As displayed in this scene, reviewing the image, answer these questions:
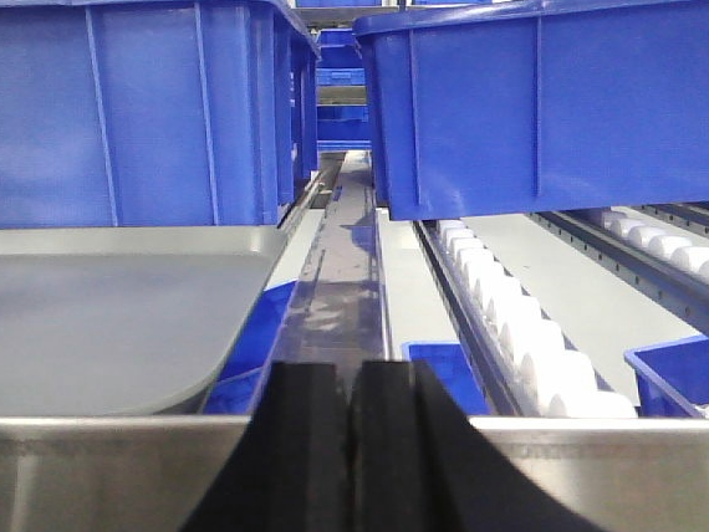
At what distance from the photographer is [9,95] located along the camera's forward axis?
0.382m

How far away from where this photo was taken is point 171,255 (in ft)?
1.288

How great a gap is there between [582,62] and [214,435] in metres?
0.437

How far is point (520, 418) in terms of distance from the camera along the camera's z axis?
6.54 inches

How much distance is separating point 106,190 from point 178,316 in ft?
0.504

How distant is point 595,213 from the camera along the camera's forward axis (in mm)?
570

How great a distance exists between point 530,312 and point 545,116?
23.9 centimetres

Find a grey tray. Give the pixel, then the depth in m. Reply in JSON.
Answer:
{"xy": [82, 318], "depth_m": 0.292}

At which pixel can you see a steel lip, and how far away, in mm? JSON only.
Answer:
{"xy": [82, 481], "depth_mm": 165}

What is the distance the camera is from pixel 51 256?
1.299 ft

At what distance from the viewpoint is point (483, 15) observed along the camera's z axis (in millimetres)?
471

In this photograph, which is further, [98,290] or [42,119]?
[42,119]

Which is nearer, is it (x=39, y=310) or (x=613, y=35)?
(x=39, y=310)

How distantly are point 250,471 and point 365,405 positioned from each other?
0.86 inches

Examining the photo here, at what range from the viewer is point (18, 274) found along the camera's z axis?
14.27 inches

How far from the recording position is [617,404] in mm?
221

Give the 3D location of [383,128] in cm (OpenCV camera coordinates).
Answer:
(2.5, -11.6, 51.2)

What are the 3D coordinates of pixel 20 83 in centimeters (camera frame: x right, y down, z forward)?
(-21.0, -11.5, 37.9)

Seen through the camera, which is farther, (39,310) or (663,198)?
(663,198)
